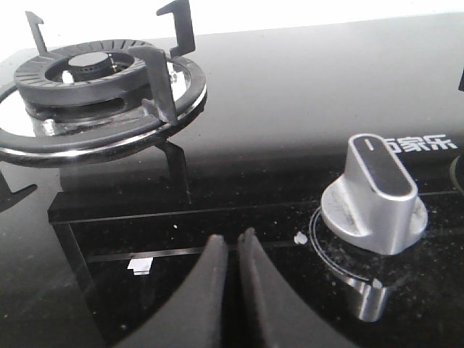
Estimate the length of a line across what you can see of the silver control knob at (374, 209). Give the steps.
Physical span ~ 4.0 cm
Endpoints: (356, 247), (399, 159)
Span in pixels = sqrt((399 - 356)**2 + (247 - 159)**2) = 98 px
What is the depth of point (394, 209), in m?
0.13
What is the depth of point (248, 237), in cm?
11.0
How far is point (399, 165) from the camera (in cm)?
14.1
